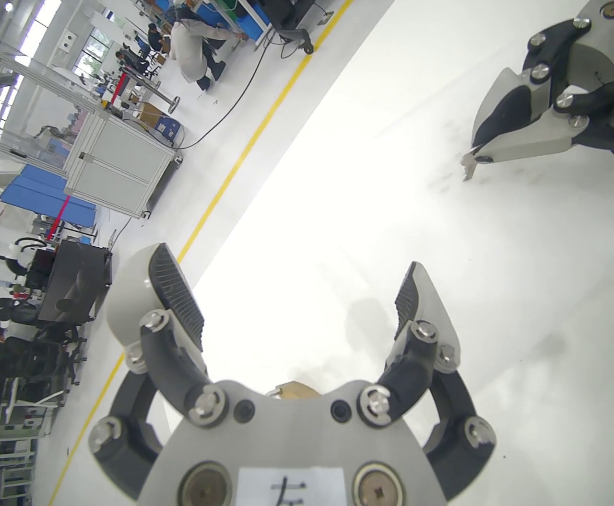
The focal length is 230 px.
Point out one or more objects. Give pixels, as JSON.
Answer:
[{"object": "key", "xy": [468, 170]}]

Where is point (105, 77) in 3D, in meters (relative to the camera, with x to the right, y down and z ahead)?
(-4.173, -3.785, 4.543)

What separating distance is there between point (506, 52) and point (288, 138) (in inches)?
57.74

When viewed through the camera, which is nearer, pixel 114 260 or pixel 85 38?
pixel 114 260

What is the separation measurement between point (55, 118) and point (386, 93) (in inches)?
146.93

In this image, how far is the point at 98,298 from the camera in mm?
3347

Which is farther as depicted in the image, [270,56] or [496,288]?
[270,56]

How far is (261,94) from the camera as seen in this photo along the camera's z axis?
195.9 cm

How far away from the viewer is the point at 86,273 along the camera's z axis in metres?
3.036

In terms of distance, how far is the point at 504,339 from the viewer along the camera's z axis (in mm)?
173

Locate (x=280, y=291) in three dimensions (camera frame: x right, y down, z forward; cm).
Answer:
(-2.6, 5.4, 32.4)

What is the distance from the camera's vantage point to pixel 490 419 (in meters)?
0.166

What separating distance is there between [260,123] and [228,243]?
1742 mm

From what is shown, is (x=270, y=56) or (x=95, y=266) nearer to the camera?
(x=270, y=56)

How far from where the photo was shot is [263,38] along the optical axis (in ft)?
7.452

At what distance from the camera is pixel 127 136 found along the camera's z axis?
2.294 meters

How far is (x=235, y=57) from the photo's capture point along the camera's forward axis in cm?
262.4

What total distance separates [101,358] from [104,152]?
2393 mm
